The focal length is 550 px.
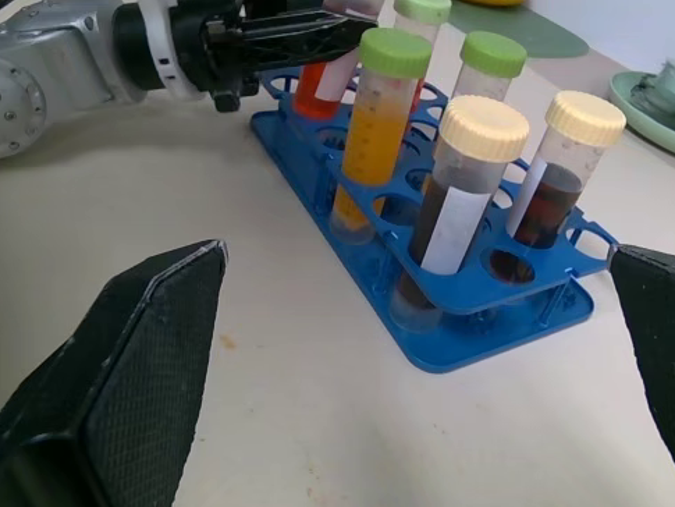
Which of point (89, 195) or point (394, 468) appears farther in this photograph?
point (89, 195)

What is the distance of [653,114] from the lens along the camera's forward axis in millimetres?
526

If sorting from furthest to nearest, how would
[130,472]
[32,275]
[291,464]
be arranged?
[32,275] → [291,464] → [130,472]

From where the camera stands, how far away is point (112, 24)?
28.8 cm

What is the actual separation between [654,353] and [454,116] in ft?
0.475

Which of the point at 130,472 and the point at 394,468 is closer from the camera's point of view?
the point at 130,472

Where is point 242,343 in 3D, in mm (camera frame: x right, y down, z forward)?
(-42, 40, 251)

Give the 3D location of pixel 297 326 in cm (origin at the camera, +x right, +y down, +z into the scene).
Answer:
(-1.9, 3.4, 26.5)

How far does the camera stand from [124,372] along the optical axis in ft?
0.214

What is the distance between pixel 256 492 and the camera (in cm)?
20.1

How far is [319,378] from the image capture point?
24.4 centimetres

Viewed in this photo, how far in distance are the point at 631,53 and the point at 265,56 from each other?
0.591 metres

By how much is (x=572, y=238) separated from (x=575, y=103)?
8.8 centimetres

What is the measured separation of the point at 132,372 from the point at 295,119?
0.279 meters

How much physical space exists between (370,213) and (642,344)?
19.4 cm

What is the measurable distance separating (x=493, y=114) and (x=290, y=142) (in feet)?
0.559

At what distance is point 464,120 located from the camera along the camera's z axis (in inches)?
8.20

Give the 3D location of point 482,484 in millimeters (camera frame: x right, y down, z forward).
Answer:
(58, 92, 219)

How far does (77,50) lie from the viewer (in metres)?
0.285

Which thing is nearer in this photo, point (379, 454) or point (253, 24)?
point (379, 454)

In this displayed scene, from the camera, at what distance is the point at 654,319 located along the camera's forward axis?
0.274 feet

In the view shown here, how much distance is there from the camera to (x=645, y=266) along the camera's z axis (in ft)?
0.283

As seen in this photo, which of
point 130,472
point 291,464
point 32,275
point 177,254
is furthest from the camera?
point 32,275
